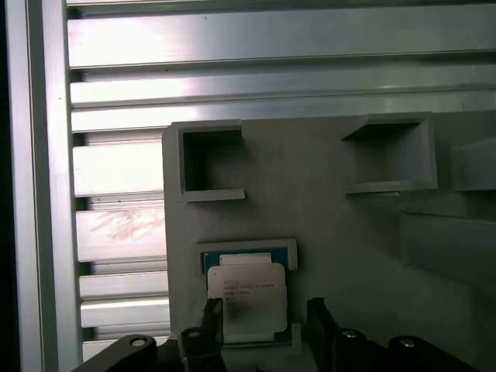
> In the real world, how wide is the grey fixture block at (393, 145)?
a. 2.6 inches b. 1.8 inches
b. 1.8 inches
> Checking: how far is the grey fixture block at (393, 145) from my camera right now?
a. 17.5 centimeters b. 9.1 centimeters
a. 17.5 centimeters
